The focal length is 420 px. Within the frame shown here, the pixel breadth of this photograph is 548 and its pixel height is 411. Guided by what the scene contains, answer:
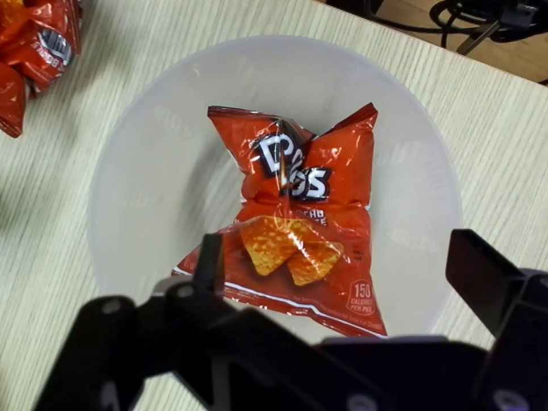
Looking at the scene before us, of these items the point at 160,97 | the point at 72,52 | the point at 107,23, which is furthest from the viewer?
the point at 107,23

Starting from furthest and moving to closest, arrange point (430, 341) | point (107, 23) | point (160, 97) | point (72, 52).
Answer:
point (107, 23), point (72, 52), point (160, 97), point (430, 341)

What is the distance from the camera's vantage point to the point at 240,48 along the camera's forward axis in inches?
8.91

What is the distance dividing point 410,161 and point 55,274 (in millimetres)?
273

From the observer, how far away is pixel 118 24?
0.993ft

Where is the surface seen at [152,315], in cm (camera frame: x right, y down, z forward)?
(-3.3, 3.0, 11.3)

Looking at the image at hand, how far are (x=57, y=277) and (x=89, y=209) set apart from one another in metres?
0.124

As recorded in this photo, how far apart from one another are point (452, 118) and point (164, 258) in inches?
9.18

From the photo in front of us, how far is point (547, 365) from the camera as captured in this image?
8.3 centimetres

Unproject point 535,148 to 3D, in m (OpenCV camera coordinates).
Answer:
(0.190, -0.041, 0.314)

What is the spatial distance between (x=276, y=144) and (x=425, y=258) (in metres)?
0.132

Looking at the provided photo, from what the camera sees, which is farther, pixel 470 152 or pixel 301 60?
pixel 470 152

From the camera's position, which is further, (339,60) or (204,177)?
(204,177)

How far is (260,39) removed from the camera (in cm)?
22.1

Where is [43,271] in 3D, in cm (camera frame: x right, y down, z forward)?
(-17.8, 5.1, 31.5)

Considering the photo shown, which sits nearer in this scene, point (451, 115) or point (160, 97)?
point (160, 97)

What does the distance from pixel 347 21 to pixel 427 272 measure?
0.187 m

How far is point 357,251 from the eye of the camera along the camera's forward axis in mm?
252

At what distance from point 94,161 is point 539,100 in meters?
0.331

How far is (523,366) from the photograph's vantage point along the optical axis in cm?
8.2

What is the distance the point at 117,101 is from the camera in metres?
0.308

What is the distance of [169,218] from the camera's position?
0.299m

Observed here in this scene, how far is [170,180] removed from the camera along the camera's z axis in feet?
0.965
